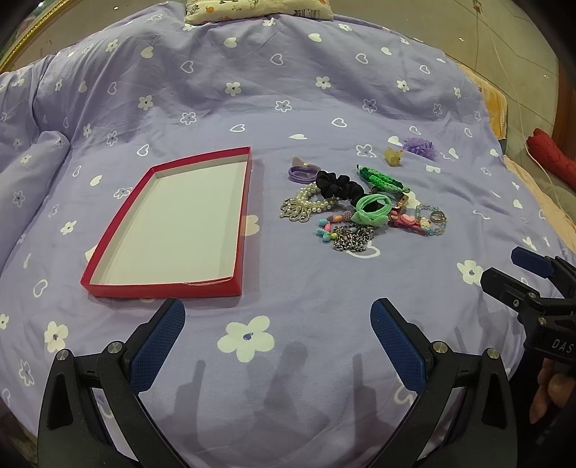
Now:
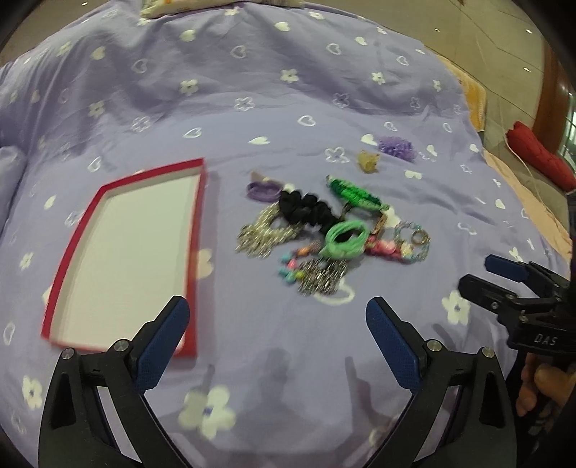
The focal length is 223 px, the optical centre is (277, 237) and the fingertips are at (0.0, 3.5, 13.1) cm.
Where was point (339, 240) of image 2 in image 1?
[367, 209]
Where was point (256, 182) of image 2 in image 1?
[297, 166]
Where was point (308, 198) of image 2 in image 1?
[342, 178]
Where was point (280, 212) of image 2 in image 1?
[318, 189]
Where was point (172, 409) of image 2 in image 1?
[213, 336]
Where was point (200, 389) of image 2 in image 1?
[241, 321]
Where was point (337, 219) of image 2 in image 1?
[365, 194]
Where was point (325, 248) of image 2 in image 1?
[355, 214]
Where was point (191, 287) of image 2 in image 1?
[240, 241]
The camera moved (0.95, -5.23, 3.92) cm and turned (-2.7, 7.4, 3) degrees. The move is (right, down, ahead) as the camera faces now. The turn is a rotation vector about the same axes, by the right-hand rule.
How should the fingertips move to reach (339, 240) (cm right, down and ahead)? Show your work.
In image 1: (367, 209)
Lens distortion: small
Corrected for the turn = (367, 209) rotated by (2.7, -7.4, -3) degrees = (334, 196)
Shift in y = 196 - 240 = -44 px
Pixels from centre = 196 - 237 = -41 px
Depth = (focal length * move down - pixels from centre * move ahead) / shift = (223 * (-5.23) - (-41) * 3.92) / (-44) = (-1166.29 - (-160.72)) / (-44) = -1005.57 / (-44) = 22.9 cm
Right of the camera = (x - centre x) * depth / focal length = (339 - 277) * 22.9 / 223 = 6.4 cm
Down from the camera = (y - centre y) * depth / focal length = (240 - 237) * 22.9 / 223 = 0.3 cm
From the fingertips = (right, down, depth) - fingertips = (6.4, 0.3, 22.9) - (0.0, 3.5, 13.1) = (6.4, -3.2, 9.8) cm
Is that point where the fingertips would close? no
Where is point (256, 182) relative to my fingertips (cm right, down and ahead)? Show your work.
In image 1: (297, 166)
Lens distortion: too large to triangulate
Depth ≈ 29.0 cm
Right of the camera ≈ -2.9 cm
Down from the camera ≈ -7.3 cm
From the fingertips = (right, down, depth) - fingertips = (-2.9, -7.3, 29.0) - (0.0, 3.5, 13.1) = (-2.9, -10.8, 15.9) cm
Is that point where the fingertips would close? no
